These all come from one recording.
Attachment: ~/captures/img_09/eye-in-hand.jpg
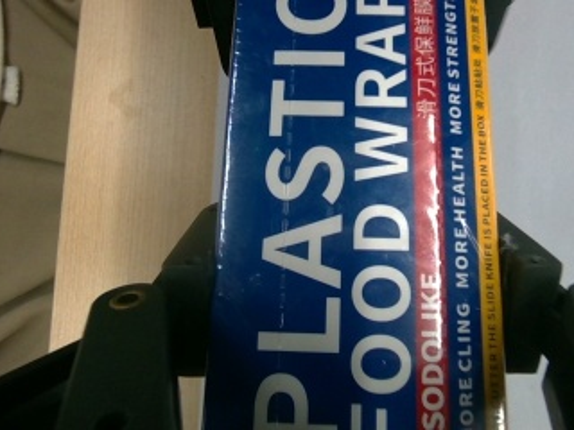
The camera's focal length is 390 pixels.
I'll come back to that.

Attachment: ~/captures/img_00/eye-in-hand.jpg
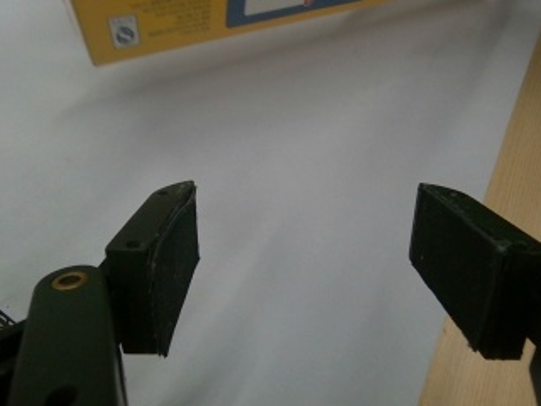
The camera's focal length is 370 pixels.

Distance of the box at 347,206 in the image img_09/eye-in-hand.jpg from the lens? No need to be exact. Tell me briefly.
It's 7 centimetres away.
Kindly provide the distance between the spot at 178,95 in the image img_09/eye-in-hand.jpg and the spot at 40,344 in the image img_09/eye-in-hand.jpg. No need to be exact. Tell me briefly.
roughly 13 centimetres
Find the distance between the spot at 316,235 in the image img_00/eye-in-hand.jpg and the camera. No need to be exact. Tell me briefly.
Looks like 20 centimetres.
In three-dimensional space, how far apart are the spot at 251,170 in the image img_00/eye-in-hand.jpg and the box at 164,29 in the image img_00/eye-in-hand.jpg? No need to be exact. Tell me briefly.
That's roughly 9 centimetres.
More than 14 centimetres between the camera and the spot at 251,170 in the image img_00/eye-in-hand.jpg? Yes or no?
yes
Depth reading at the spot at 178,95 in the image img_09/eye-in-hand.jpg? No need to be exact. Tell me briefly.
Around 18 centimetres.
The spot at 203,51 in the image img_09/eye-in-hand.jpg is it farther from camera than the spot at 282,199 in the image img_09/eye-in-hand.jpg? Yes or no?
yes
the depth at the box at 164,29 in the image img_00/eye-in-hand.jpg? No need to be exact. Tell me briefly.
I'd say 20 centimetres.
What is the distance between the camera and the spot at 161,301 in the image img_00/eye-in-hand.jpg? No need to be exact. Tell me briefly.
I'd say 8 centimetres.
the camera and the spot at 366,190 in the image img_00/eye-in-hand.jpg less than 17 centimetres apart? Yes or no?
no
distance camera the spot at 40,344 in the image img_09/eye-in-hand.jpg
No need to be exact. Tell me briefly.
Estimated at 19 centimetres.
